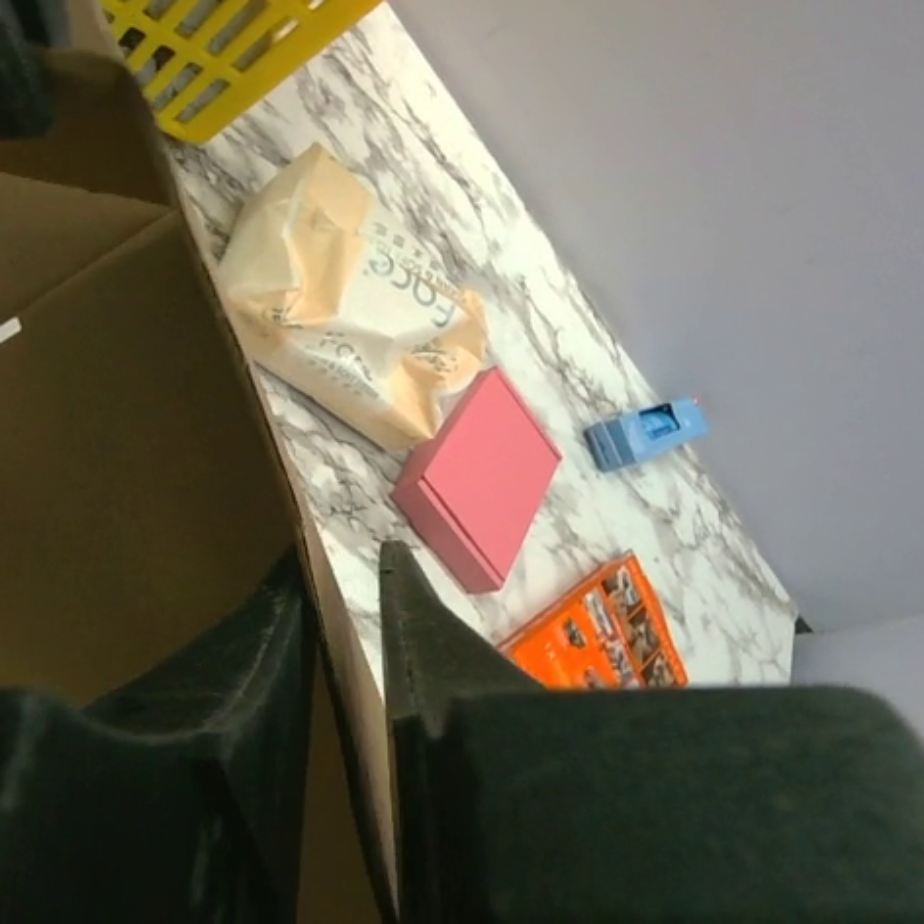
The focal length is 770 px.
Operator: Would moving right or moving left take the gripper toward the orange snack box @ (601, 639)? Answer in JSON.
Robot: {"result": "right"}
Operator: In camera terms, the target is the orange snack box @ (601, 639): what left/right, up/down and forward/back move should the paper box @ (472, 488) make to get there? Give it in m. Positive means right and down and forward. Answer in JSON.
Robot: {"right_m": 0.087, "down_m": 0.097, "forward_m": 0.040}
